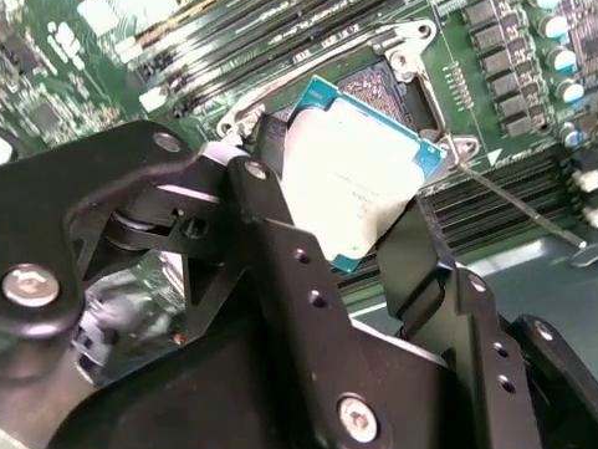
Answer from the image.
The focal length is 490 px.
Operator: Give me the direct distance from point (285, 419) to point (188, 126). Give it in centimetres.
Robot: About 18.2 centimetres
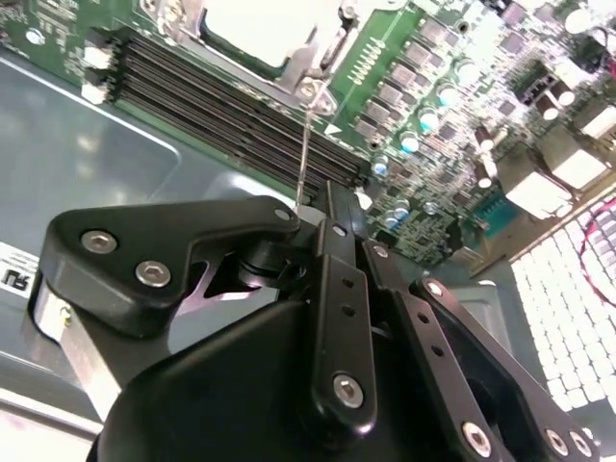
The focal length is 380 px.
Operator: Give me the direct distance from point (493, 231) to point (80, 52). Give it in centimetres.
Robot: About 24.4 centimetres
